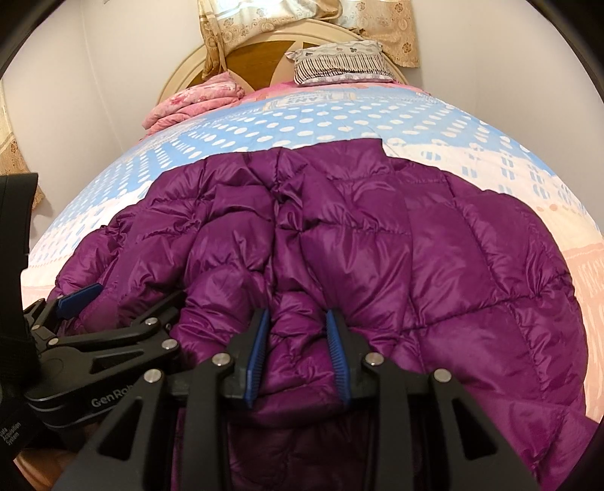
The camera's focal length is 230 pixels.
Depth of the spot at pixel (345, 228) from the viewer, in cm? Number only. 11.6
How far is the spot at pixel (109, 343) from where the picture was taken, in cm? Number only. 8.2
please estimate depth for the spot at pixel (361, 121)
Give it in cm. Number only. 35.8
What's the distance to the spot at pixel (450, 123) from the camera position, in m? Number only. 0.318
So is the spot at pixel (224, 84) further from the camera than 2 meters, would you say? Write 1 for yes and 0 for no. 0
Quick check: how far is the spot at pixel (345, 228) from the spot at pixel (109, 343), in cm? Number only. 13.9
